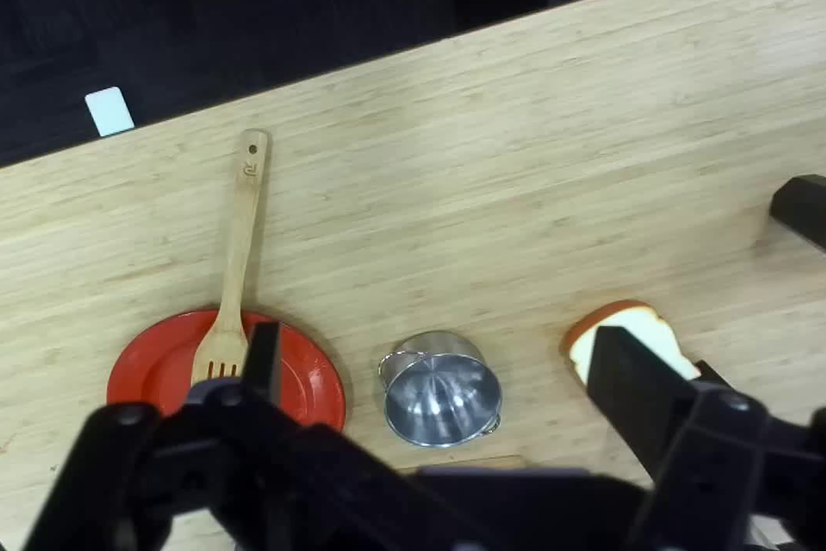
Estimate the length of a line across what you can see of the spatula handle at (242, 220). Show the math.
Actual size ≈ 19.2 cm
Endpoints: (227, 328), (255, 129)
Size in pixels = √((255 - 227)² + (328 - 129)²) = 201 px
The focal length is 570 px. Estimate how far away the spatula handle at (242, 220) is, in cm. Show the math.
Depth = focal length · actual size / size in pixels = 570 · 19.2 / 201 = 54.4 cm
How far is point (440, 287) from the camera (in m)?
0.591
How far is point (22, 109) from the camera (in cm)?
126.3
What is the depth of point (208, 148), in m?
0.520
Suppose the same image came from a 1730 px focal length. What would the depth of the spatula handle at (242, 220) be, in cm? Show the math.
Depth = focal length · actual size / size in pixels = 1730 · 19.2 / 201 = 165.3 cm
